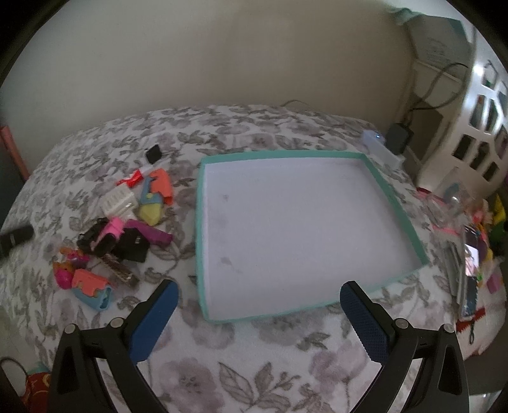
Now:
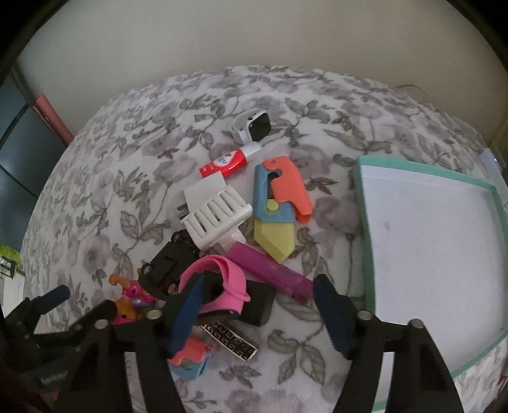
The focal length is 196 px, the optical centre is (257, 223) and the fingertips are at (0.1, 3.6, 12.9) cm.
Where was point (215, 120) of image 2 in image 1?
[131, 154]
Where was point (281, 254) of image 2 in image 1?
[152, 221]
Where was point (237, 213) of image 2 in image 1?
[125, 197]
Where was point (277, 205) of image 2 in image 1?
[152, 194]
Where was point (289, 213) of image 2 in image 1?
[157, 197]
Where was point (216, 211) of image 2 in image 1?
[115, 198]
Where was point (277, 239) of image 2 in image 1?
[150, 213]
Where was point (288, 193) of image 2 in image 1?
[158, 187]
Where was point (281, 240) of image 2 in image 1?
[152, 213]
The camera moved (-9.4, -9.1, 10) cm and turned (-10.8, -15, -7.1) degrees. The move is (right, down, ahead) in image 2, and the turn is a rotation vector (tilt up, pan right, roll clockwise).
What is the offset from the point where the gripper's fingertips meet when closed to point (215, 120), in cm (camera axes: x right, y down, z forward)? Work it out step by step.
In image 1: (131, 154)
Lens distortion: too large to triangulate
Estimated depth: about 26.4 cm
Right of the camera: about -6.3 cm
Down from the camera: about -15.7 cm
Offset = (right, down, depth) - fingertips = (-6.3, -15.7, 26.4) - (0.1, 3.6, 12.9) = (-6.4, -19.3, 13.5) cm
Between the fingers? no
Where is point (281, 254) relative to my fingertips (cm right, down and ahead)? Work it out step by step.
In image 1: (152, 221)
Lens distortion: significant, but it mostly cancels in the depth
Corrected for the turn = (152, 221) rotated by (10.8, 15, 7.1) degrees = (213, 176)
Disparity in y = 176 - 254 = -78 px
Pixels from centre = 176 - 223 = -47 px
Depth = (focal length * move down - pixels from centre * move ahead) / disparity = (196 * (-9.1) - (-47) * 10) / (-78) = (-1783.6 - (-470)) / (-78) = -1313.6 / (-78) = 16.8 cm
Right of the camera = (x - centre x) * depth / focal length = (281 - 257) * 16.8 / 196 = 2.1 cm
Down from the camera = (y - centre y) * depth / focal length = (254 - 223) * 16.8 / 196 = 2.7 cm
Offset = (right, down, depth) - fingertips = (2.1, 2.7, 16.8) - (0.1, 3.6, 12.9) = (2.0, -0.9, 3.9) cm
Between the fingers? no
